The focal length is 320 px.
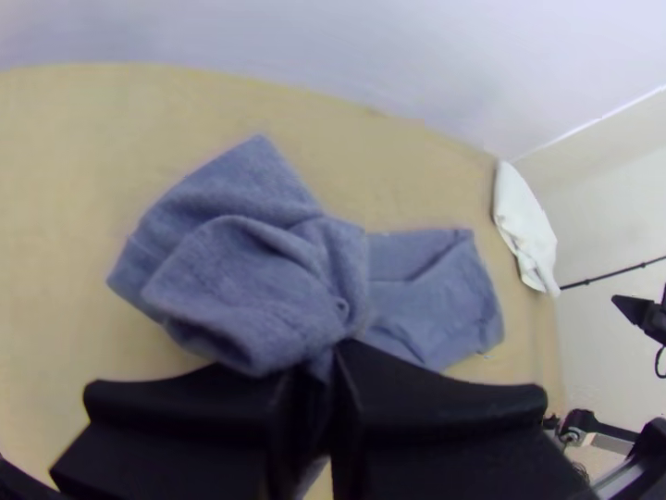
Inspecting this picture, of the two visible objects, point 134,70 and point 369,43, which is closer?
point 134,70

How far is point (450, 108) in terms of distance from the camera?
2.240ft

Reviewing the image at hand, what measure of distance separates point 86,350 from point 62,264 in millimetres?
71

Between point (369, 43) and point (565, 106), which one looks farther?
point (565, 106)

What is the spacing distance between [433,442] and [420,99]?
28.25 inches

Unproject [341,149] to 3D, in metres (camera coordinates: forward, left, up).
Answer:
(0.391, -0.012, 0.127)

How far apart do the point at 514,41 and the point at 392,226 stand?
0.477m

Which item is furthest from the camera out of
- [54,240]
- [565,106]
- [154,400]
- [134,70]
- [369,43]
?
[565,106]

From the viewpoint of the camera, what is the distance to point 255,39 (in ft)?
1.303

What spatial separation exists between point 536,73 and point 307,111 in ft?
1.939

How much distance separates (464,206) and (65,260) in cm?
57.7

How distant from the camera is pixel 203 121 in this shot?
290 millimetres

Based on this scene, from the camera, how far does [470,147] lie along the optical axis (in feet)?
2.103

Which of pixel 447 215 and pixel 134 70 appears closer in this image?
pixel 134 70

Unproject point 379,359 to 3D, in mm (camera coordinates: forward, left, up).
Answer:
(71, -11, -26)

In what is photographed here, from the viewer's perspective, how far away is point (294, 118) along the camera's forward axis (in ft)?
1.184

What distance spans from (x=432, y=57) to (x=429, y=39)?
0.053 m

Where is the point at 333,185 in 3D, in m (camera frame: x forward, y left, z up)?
(0.365, -0.001, 0.075)

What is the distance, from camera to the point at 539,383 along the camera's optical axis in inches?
22.98

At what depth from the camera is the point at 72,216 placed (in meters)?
0.196

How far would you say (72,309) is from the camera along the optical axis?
0.592ft

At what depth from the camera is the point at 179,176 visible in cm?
26.2

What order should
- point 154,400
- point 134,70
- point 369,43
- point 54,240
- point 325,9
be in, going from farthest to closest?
1. point 369,43
2. point 325,9
3. point 134,70
4. point 54,240
5. point 154,400
